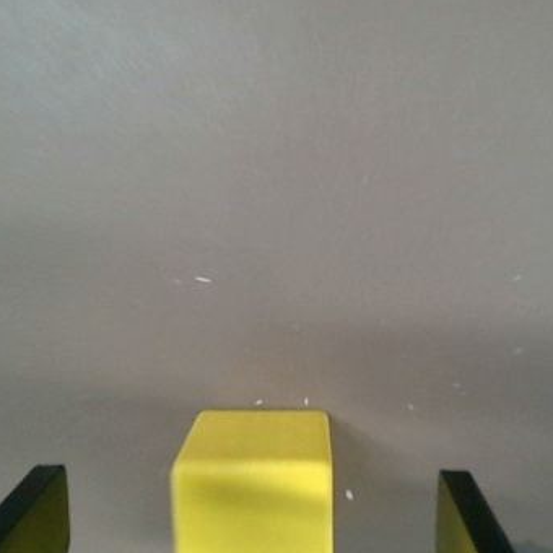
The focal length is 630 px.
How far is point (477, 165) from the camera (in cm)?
22.6
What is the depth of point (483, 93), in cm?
22.3
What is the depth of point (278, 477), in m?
0.194
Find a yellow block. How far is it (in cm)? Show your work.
Location: (251, 480)
Endpoints: (173, 512), (330, 512)
Apparent size = 330 - 173 = 157 px
Actual size ≈ 4.9 cm
Depth = focal length × actual size / apparent size = 630 × 4.9 / 157 = 19.7 cm
